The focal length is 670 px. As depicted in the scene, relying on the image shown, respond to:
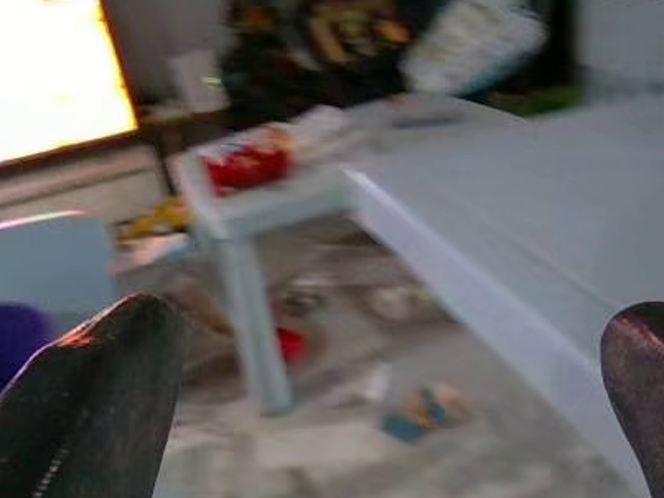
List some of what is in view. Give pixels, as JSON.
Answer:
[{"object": "table", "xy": [602, 230]}]

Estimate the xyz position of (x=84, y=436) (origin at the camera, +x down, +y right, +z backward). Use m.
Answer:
(0.018, -0.024, -0.064)

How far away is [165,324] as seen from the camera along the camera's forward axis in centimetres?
9.8

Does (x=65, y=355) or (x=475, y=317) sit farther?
(x=475, y=317)

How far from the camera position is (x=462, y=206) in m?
0.403

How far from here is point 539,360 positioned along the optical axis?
0.290 m

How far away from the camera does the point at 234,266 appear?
3.982 ft

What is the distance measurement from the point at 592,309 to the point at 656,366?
212 millimetres

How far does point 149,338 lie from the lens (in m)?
0.087

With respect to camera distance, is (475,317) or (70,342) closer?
(70,342)

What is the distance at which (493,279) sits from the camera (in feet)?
1.058

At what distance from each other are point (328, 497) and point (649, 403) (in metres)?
1.116

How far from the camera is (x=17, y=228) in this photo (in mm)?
854

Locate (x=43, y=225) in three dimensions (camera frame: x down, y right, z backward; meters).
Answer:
(-0.030, -0.368, -0.860)

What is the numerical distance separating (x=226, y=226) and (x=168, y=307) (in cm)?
108.2

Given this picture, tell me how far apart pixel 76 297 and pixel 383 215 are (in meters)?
0.572

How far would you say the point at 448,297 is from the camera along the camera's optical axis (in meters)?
0.373
